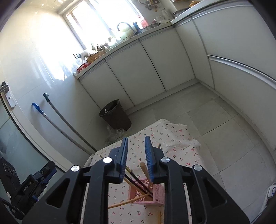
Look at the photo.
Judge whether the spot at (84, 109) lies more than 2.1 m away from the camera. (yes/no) no
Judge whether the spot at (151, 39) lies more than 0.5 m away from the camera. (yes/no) yes
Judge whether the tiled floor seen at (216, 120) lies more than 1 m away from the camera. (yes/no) no
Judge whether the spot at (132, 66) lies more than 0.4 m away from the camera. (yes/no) yes
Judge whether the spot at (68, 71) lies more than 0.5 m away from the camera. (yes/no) yes
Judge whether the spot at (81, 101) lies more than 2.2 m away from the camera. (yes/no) no
